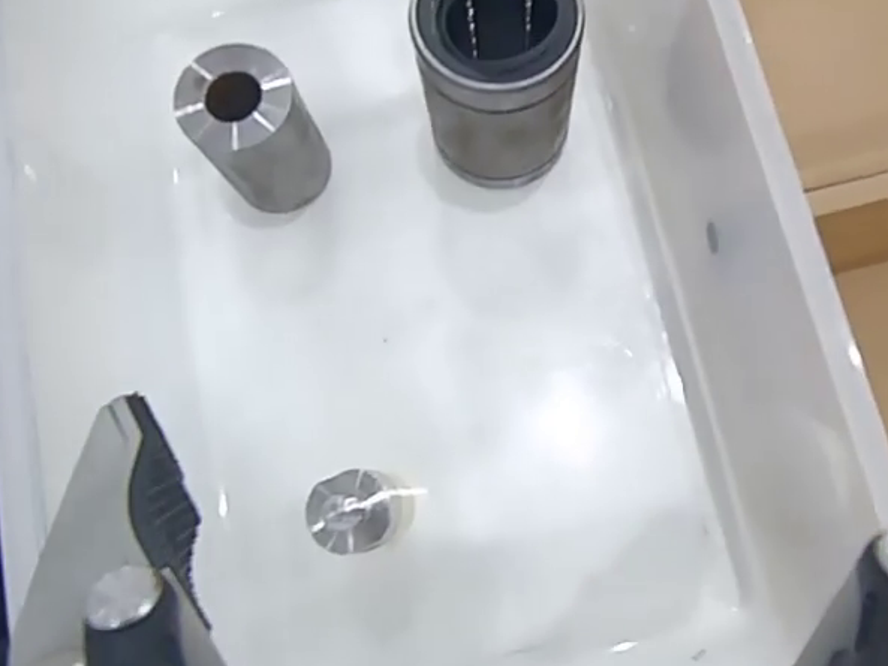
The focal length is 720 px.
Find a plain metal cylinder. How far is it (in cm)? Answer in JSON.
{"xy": [238, 107], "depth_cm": 23.2}
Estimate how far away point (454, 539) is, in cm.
24.8
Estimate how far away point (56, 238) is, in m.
0.190
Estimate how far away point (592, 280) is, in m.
0.267
